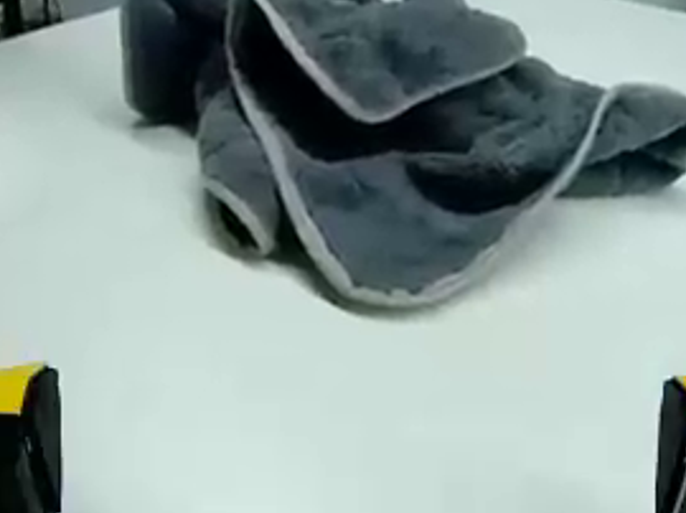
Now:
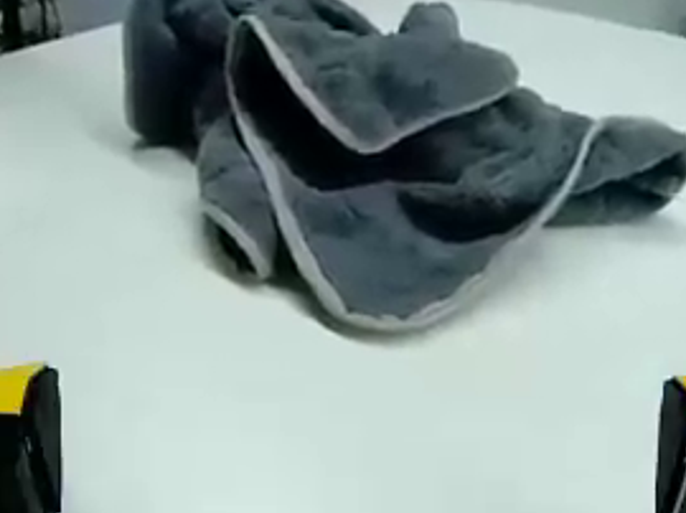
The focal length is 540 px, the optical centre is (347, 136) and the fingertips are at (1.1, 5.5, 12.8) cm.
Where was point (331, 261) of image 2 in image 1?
[337, 235]
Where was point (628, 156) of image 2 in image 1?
[642, 124]
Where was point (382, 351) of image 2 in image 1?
[390, 327]
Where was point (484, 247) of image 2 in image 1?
[498, 218]
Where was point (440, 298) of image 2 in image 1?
[454, 270]
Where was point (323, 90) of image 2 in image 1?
[327, 58]
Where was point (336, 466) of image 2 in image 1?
[343, 451]
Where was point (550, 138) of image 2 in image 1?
[561, 107]
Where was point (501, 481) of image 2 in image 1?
[516, 465]
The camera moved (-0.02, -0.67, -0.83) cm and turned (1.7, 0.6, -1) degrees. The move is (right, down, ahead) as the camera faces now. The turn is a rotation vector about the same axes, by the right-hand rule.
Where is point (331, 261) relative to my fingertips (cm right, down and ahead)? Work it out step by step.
In image 1: (337, 235)
Lens distortion: too large to triangulate
Depth ~ 22.6 cm
Right of the camera ~ -0.7 cm
Down from the camera ~ 5.4 cm
Offset = (right, down, depth) - fingertips = (-0.7, 5.4, 22.6) - (1.1, 5.5, 12.8) = (-1.8, -0.1, 9.8) cm
If I closed now, would that point be between the fingertips? no
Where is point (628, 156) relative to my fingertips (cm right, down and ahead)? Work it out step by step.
In image 1: (642, 124)
Lens distortion: too large to triangulate
Depth ~ 25.4 cm
Right of the camera ~ 14.7 cm
Down from the camera ~ 1.0 cm
Offset = (right, down, depth) - fingertips = (14.7, 1.0, 25.4) - (1.1, 5.5, 12.8) = (13.6, -4.5, 12.6) cm
If I closed now, would that point be between the fingertips? no
